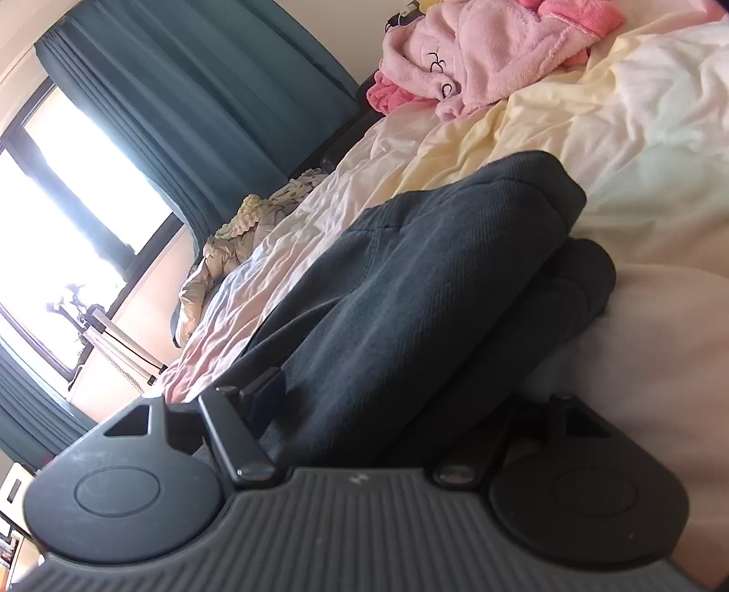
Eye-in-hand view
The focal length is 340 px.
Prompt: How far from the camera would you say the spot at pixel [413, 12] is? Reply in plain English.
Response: The camera sees the spot at pixel [413, 12] at a depth of 3.2 ft.

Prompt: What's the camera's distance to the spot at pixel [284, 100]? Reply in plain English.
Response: Measured from the camera, the spot at pixel [284, 100] is 5.0 ft away.

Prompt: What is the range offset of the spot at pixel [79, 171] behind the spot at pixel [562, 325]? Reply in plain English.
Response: Subtracting the depth of the spot at pixel [562, 325] from that of the spot at pixel [79, 171] gives 4.0 ft.

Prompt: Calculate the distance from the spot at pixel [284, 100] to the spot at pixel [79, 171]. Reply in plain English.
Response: The estimated distance from the spot at pixel [79, 171] to the spot at pixel [284, 100] is 4.0 ft.

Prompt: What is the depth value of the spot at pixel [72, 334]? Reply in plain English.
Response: Measured from the camera, the spot at pixel [72, 334] is 4.9 ft away.

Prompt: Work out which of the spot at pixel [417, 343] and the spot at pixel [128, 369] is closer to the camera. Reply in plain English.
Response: Of the spot at pixel [417, 343] and the spot at pixel [128, 369], the camera is closer to the spot at pixel [417, 343].

